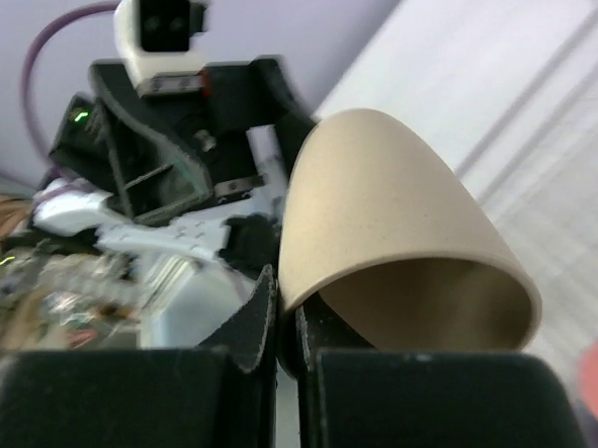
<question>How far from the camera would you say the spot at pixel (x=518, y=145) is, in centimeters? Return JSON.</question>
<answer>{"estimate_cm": 44.4}</answer>
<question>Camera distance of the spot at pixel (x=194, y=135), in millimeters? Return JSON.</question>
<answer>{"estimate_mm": 278}</answer>
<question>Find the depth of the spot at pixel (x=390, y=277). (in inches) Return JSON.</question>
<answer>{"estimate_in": 6.6}</answer>
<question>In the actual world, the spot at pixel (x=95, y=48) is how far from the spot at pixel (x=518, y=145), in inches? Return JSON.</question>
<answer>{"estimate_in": 25.3}</answer>
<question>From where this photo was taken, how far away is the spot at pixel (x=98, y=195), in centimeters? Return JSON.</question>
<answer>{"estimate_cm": 41.8}</answer>
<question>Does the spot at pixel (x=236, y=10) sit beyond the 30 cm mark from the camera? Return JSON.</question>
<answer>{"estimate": true}</answer>
